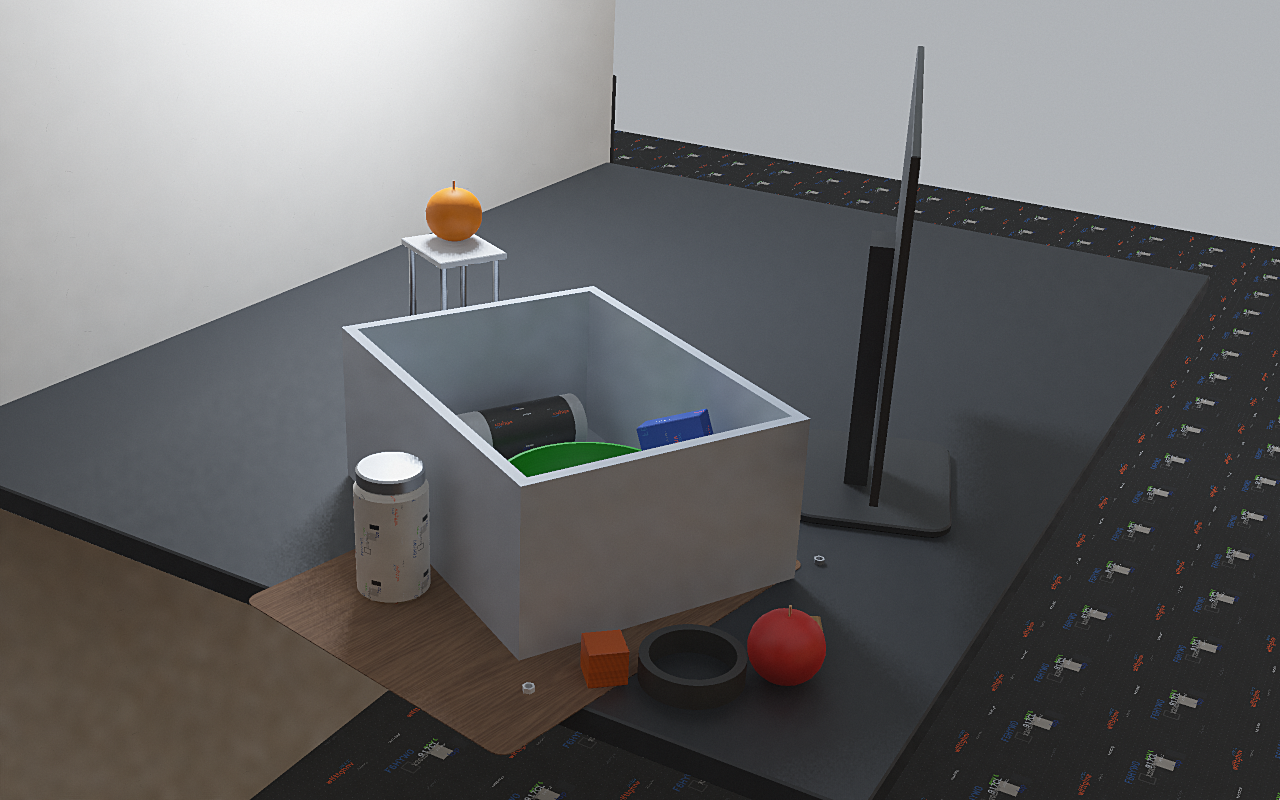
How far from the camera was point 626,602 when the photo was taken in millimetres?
1308

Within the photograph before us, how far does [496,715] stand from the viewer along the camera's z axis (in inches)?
46.97

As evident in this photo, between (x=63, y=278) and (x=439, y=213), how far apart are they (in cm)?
46.0

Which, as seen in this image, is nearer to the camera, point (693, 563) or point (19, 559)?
point (693, 563)

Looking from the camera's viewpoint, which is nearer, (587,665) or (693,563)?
(587,665)

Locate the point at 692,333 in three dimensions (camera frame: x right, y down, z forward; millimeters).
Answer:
(72, -91, 2003)

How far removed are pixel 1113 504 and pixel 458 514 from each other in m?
2.39

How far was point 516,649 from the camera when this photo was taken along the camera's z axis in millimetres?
1266

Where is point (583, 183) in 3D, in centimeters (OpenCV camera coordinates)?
(-10.4, -39.7, 267.3)

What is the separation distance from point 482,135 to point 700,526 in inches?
50.29

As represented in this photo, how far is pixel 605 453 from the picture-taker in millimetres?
1516

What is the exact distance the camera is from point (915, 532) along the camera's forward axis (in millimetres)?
1500

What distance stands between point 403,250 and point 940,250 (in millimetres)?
871

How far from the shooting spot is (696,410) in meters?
1.49

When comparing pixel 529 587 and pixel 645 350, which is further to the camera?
pixel 645 350

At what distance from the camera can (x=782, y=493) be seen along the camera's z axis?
1.36m

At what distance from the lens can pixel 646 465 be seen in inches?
49.64

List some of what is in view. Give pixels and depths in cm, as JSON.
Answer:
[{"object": "jar", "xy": [392, 527], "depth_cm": 130.0}, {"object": "monitor", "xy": [906, 460], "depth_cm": 164.4}]
